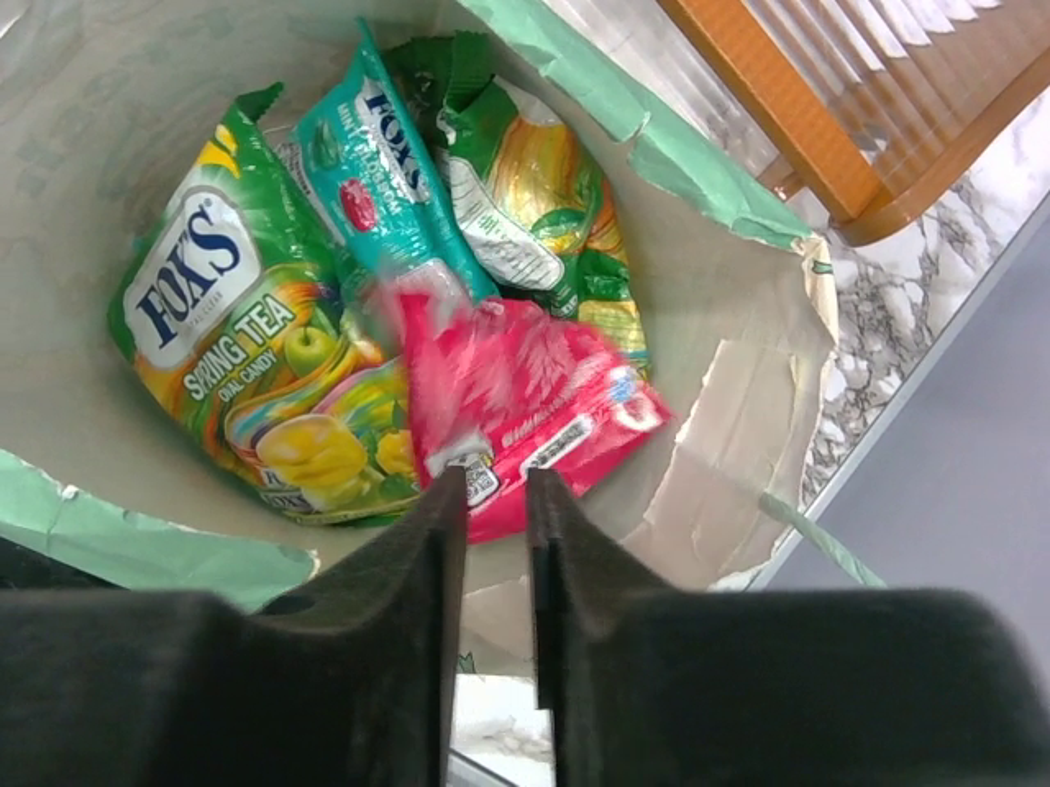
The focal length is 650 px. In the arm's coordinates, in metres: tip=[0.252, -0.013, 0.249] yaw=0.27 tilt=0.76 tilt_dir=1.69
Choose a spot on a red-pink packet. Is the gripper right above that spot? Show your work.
Red-pink packet: at (515, 389)
Where the gripper would land: (479, 433)
Gap right in the image ≈ 0.011 m
Gap up in the image ≈ 0.014 m
Image right, in the arm's axes = (cos(yaw), sin(yaw)) = (cos(0.27), sin(0.27)) = (0.964, 0.267)
Image up, in the arm's axes = (-sin(yaw), cos(yaw)) = (-0.267, 0.964)
Move = gap right × image right + gap up × image up = 0.011 × (0.964, 0.267) + 0.014 × (-0.267, 0.964) = (0.007, 0.016) m
New position = tip + move = (0.252, -0.013) + (0.007, 0.016) = (0.259, 0.003) m
Distance to move = √(0.007² + 0.016²) = 0.017 m
Lined up (within 0.02 m)? 0.017 < 0.02, so yes
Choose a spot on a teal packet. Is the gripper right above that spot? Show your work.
Teal packet: at (355, 154)
Where the gripper would land: (479, 433)
Gap right in the image ≈ -0.038 m
Gap up in the image ≈ 0.090 m
Image right, in the arm's axes = (cos(yaw), sin(yaw)) = (cos(0.27), sin(0.27)) = (0.964, 0.267)
Image up, in the arm's axes = (-sin(yaw), cos(yaw)) = (-0.267, 0.964)
Move = gap right × image right + gap up × image up = -0.038 × (0.964, 0.267) + 0.090 × (-0.267, 0.964) = (-0.061, 0.077) m
New position = tip + move = (0.252, -0.013) + (-0.061, 0.077) = (0.191, 0.064) m
Distance to move = √((-0.061)² + 0.077²) = 0.098 m
Lined up (within 0.02 m)? 0.098 ≥ 0.02, so no
